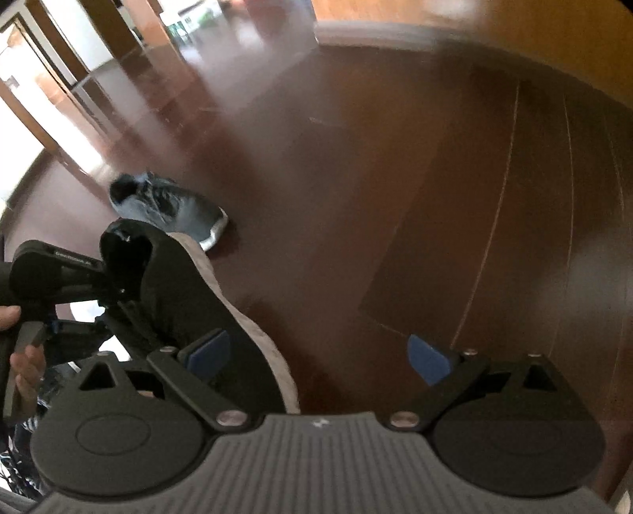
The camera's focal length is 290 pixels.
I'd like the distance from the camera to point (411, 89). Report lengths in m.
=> 0.483 m
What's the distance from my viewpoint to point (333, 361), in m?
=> 0.302 m
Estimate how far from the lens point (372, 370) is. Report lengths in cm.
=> 29.0 cm
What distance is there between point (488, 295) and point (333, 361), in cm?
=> 18.9 cm
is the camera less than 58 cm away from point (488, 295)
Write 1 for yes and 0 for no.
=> 1
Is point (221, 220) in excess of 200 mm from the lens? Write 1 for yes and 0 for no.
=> 1
